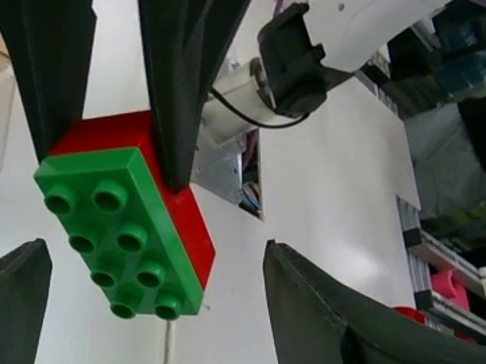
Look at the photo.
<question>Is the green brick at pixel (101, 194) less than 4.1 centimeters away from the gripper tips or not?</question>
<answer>yep</answer>
